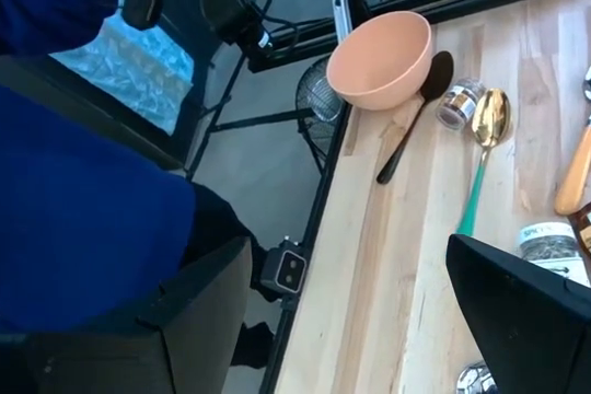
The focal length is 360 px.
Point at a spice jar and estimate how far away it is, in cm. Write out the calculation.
Pixel: (454, 109)
Edges: (447, 126), (471, 79)
Span in the image = √((471 − 447)² + (126 − 79)²) = 53 px
True span ≈ 6.1 cm
Distance from the camera = focal length × true span / span in the image = 360 × 6.1 / 53 = 41.4 cm
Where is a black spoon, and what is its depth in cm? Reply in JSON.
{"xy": [438, 81], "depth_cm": 48.1}
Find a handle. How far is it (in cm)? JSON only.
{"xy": [567, 203], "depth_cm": 33.3}
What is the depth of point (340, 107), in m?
0.58
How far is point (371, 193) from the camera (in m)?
0.46
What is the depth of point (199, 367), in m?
0.07
